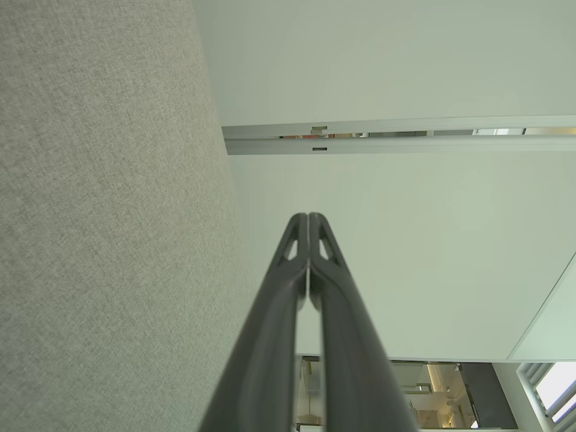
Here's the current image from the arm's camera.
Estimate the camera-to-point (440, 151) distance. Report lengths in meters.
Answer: 0.673 metres
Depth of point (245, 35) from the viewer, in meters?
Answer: 0.567 metres
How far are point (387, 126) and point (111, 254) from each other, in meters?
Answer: 0.615 metres
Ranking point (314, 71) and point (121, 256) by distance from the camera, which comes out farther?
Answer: point (314, 71)
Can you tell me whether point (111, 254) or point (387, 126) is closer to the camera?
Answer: point (111, 254)
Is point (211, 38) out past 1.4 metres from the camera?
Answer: no
